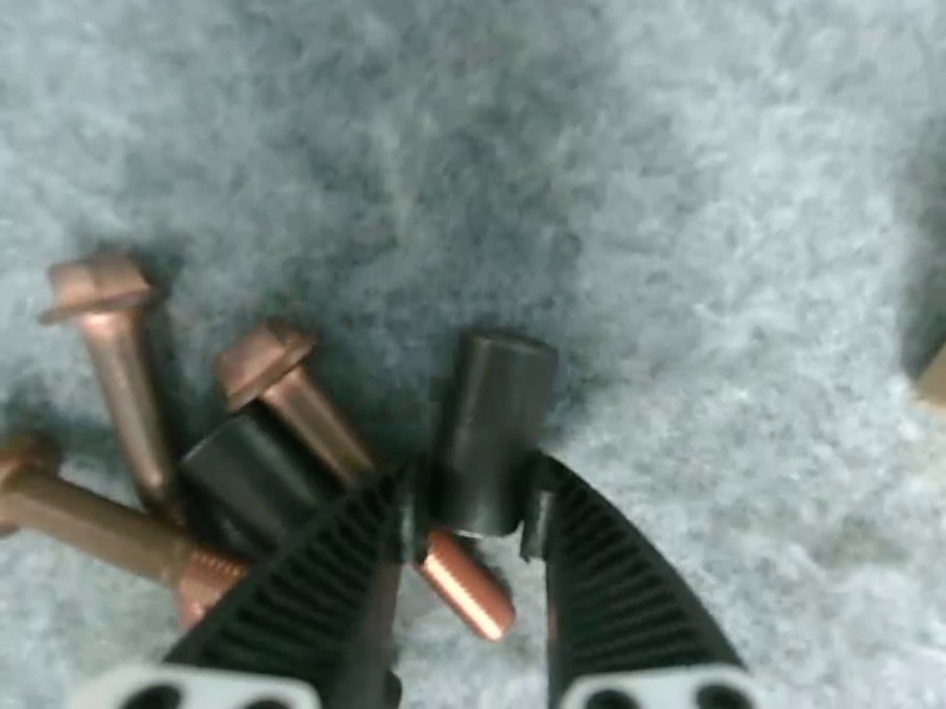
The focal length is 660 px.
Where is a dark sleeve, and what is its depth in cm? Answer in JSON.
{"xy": [491, 421], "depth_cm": 11.0}
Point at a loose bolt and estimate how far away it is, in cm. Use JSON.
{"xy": [120, 371], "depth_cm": 11.5}
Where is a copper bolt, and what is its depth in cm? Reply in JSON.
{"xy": [303, 401], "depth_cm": 11.4}
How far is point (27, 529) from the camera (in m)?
0.129
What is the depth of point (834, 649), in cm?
13.4
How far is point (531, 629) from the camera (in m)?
0.133
